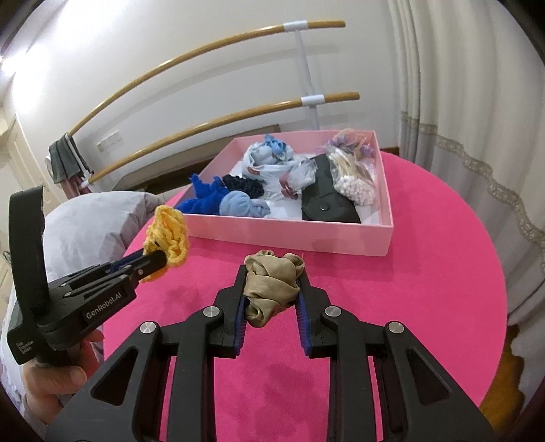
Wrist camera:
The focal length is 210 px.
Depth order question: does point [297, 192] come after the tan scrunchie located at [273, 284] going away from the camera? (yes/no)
yes
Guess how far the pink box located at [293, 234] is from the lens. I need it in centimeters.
around 22.3 centimeters
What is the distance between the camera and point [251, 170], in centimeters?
around 31.1 centimeters
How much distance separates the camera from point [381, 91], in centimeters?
around 119.3 centimeters
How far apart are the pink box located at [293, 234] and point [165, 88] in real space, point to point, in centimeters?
around 165.9 centimeters
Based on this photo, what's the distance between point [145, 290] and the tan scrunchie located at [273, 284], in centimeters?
around 24.2 centimeters
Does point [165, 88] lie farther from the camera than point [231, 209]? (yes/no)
yes
